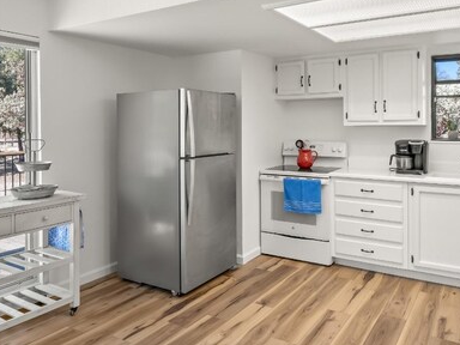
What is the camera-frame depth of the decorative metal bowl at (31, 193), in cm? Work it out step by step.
Edges: (11, 191), (56, 190)
Real size across the line of sight ≈ 32.0 cm
Apparent size = √((56 - 11)² + (191 - 190)²) = 45 px
Focal length ≈ 400 px
Distance from the camera = focal length · real size / apparent size = 400 · 32.0 / 45 = 284.4 cm
